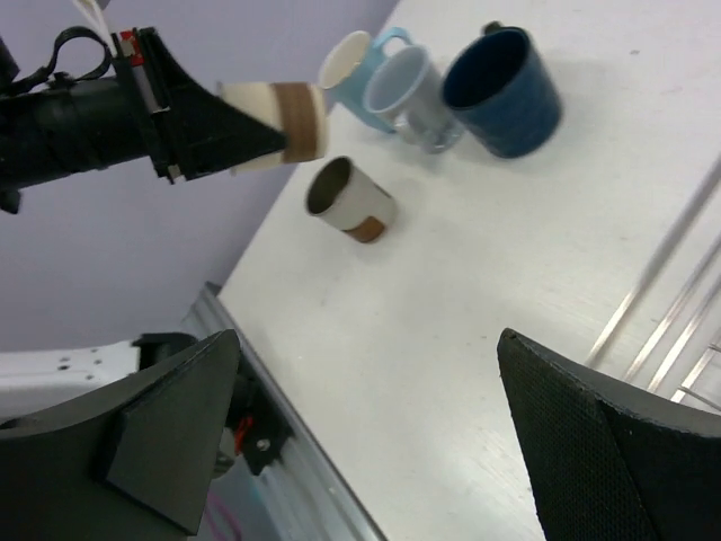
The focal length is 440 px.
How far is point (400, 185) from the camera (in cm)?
54.4
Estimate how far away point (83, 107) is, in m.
0.28
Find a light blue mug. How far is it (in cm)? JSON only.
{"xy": [349, 67], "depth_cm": 53.0}
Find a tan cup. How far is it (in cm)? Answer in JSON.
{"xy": [344, 197], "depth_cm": 47.1}
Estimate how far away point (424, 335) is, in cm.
42.9
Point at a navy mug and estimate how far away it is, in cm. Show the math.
Pixel: (524, 109)
Edges: (466, 50), (551, 134)
Span in pixels = sqrt((551 - 466)^2 + (134 - 50)^2) = 120 px
Actual span ≈ 11.4 cm
Depth = focal length * actual span / span in pixels = 440 * 11.4 / 120 = 41.8 cm
